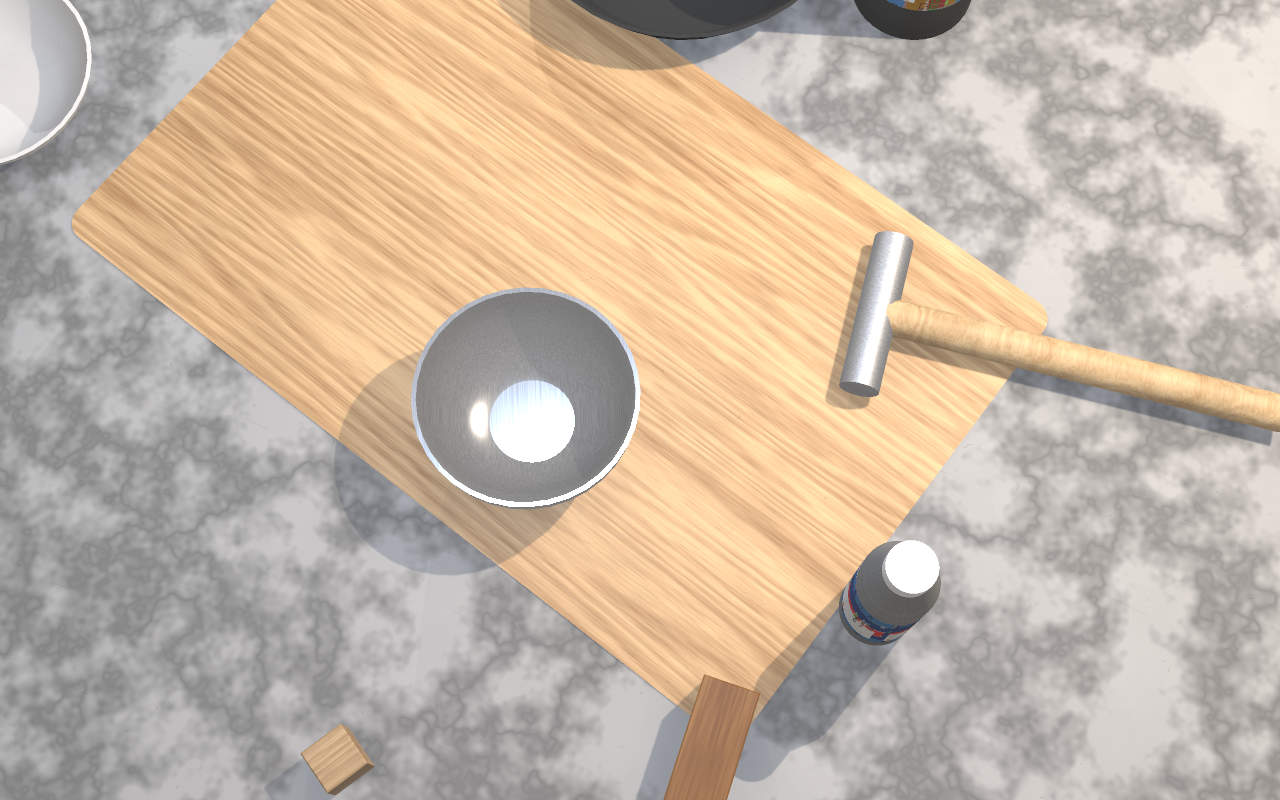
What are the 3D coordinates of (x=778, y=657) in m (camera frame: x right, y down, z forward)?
(0.088, 0.164, 1.009)

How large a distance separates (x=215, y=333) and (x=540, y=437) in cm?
23.4

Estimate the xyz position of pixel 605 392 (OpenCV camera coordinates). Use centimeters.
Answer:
(-2.3, -0.5, 104.1)

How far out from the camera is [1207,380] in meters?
1.037

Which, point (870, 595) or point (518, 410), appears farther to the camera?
point (518, 410)

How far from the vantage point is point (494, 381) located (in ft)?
3.465

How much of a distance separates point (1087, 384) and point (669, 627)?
32.1 centimetres

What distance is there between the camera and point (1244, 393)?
1.033 m

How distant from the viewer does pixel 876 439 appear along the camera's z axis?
105.0 centimetres

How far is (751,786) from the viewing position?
0.987 metres

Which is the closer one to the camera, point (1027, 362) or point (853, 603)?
point (853, 603)

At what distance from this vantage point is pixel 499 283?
1.083 meters

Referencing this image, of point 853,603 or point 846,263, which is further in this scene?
point 846,263

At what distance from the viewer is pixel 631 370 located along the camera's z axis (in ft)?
3.286

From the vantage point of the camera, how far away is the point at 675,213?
1.097 m

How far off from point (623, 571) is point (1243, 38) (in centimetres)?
58.9

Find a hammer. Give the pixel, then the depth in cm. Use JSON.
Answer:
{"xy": [1023, 350], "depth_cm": 104.2}

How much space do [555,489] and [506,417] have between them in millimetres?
65

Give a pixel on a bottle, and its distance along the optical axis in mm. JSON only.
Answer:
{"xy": [890, 592], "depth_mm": 896}
